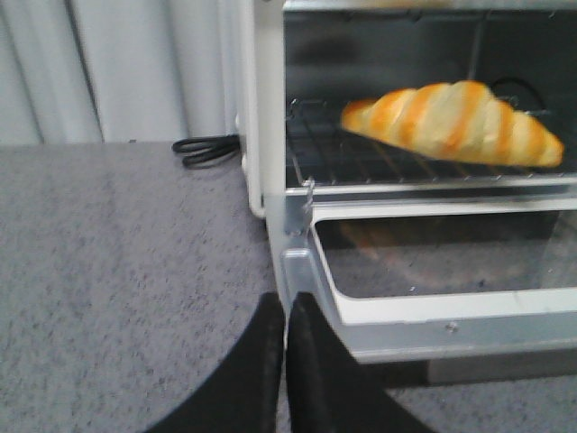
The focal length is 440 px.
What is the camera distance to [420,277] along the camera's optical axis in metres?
0.313

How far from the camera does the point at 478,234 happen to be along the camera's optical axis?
359mm

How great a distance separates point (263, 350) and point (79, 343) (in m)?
0.230

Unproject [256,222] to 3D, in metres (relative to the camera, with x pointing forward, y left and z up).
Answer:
(0.396, 0.029, -0.021)

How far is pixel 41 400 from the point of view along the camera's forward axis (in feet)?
0.766

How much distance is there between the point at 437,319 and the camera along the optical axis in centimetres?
23.3

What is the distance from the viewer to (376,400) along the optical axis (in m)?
0.068

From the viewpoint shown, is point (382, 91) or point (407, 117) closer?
point (407, 117)

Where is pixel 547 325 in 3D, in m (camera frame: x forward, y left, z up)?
(0.227, -0.131, -0.064)

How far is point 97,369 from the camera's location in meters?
0.251

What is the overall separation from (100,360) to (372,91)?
0.373 m

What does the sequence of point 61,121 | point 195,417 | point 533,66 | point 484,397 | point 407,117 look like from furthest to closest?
point 61,121 → point 533,66 → point 407,117 → point 484,397 → point 195,417

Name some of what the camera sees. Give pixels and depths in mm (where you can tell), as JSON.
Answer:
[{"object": "black cable", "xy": [203, 149]}, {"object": "open door", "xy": [302, 271], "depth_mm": 270}]

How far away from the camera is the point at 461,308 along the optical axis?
0.240 m

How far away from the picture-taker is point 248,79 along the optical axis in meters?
0.294

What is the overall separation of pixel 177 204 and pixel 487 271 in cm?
27.9

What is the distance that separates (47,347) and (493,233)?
32.7cm

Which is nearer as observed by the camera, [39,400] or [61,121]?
[39,400]
